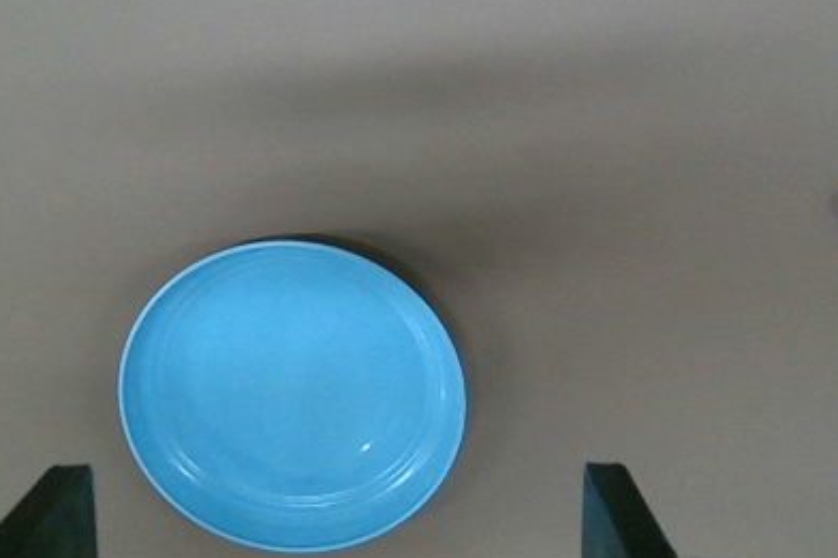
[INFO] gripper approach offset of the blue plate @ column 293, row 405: 31.9 cm
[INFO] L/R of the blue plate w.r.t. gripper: left
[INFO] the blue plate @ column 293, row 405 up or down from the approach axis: down
